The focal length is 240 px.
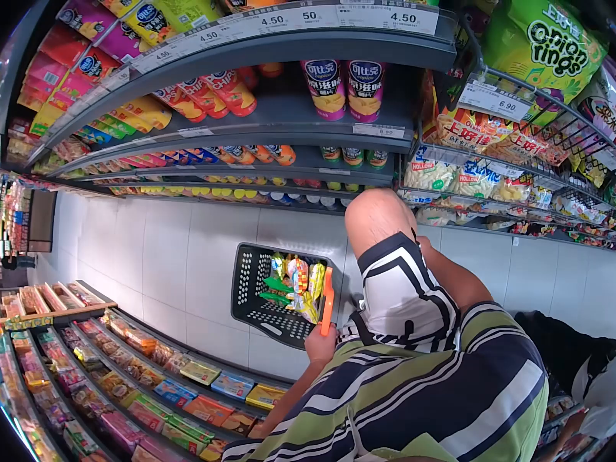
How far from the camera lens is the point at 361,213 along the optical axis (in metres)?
0.42

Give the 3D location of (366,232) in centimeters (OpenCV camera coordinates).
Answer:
(10.5, 0.3, 41.7)

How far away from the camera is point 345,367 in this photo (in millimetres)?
378

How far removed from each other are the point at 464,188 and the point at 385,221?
1.532ft

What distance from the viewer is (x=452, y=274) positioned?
459 mm

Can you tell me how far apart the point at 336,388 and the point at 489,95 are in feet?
1.55

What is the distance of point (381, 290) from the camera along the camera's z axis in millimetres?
429

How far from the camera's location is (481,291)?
15.24 inches

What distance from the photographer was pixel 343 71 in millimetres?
331

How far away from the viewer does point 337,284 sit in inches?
58.15

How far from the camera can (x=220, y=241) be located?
1.66 meters

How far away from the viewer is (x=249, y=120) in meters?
0.51

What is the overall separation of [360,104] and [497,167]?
1.113 ft

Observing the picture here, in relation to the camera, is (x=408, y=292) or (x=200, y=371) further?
(x=200, y=371)

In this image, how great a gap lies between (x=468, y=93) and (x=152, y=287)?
7.872ft

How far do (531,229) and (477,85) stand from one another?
59.85 inches

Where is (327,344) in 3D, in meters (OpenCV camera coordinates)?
(0.052, 0.307, 0.589)

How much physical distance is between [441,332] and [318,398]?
0.922ft

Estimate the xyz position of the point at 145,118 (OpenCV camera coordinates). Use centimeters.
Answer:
(-44.3, -30.2, 47.6)
